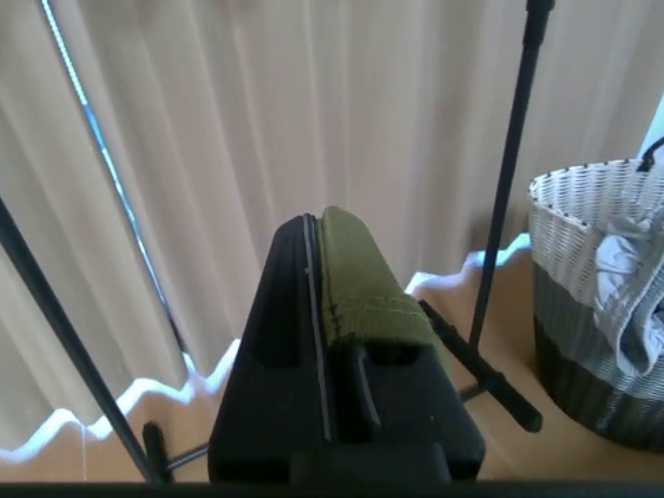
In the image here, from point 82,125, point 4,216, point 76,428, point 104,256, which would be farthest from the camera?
point 76,428

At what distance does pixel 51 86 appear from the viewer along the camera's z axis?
0.597 metres

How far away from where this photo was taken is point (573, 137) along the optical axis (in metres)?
1.216

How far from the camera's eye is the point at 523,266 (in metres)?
1.341

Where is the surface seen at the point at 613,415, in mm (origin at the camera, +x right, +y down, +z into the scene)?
(530, 317, 920)

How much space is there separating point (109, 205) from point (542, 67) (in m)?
0.929

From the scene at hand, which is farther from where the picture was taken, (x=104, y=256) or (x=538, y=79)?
(x=538, y=79)

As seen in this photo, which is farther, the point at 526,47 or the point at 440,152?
the point at 440,152

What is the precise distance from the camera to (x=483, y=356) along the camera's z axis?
1.127 metres

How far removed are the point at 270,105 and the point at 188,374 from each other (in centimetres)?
66.2

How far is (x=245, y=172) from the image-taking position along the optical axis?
0.842 metres

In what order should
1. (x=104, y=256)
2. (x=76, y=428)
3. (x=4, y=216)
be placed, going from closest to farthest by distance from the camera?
(x=4, y=216), (x=104, y=256), (x=76, y=428)

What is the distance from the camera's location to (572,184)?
937 mm

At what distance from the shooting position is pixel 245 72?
2.545ft

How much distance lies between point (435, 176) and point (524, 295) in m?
0.441

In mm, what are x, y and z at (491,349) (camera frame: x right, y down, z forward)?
(379, 241, 1138)

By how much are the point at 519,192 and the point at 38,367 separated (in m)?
1.198

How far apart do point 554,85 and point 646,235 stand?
1.741ft

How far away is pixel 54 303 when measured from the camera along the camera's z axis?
0.507 meters

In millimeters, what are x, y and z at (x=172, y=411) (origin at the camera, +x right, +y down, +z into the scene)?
(-386, 389, 1047)

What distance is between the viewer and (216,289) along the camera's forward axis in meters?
0.995

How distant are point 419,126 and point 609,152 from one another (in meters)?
0.696

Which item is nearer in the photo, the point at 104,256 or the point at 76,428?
the point at 104,256
